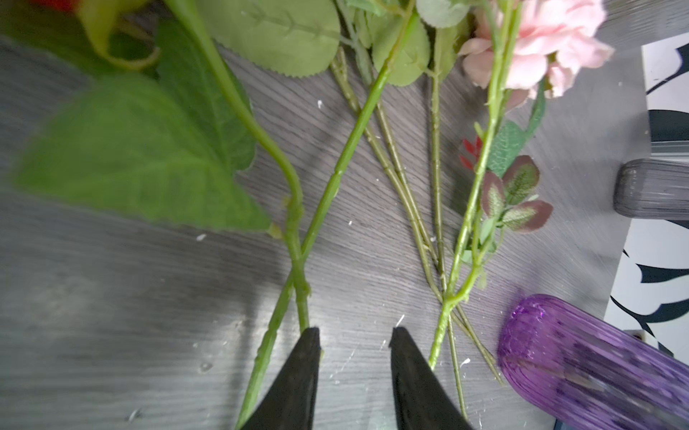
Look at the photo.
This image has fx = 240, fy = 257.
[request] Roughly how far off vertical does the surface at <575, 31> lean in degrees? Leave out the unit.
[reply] 72
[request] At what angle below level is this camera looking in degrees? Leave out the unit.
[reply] 57
